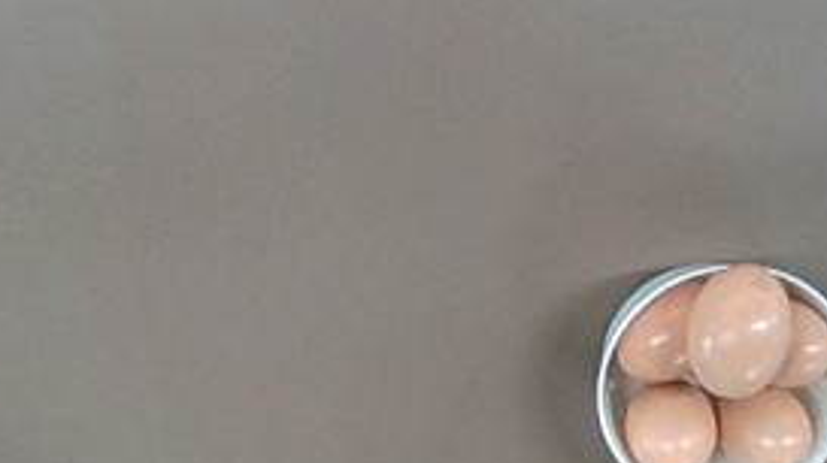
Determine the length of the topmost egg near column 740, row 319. 6.1 centimeters
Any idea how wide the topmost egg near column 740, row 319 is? 4.3 centimeters
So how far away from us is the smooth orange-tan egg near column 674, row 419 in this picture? 54.4 centimeters
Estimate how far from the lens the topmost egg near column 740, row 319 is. 51.8 centimeters
